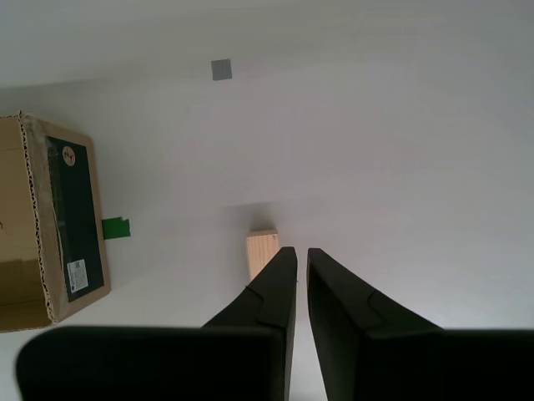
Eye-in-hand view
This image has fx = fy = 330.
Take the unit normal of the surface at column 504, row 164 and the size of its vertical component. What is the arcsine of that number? 90 deg
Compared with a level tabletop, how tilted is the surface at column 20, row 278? 3 deg
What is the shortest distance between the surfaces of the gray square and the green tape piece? 20.7 cm
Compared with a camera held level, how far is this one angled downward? 89 deg
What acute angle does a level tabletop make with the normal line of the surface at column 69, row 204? 2 deg
